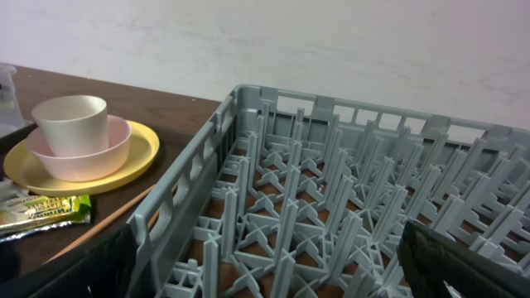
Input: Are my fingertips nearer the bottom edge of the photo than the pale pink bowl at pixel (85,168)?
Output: Yes.
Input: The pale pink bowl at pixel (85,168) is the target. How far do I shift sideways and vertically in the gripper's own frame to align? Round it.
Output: Left: 22 cm / down: 9 cm.
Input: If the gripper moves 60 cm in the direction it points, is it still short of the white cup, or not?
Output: No.
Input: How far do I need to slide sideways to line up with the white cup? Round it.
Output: Left: 25 cm.
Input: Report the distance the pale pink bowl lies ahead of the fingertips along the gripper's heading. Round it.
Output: 21 cm.
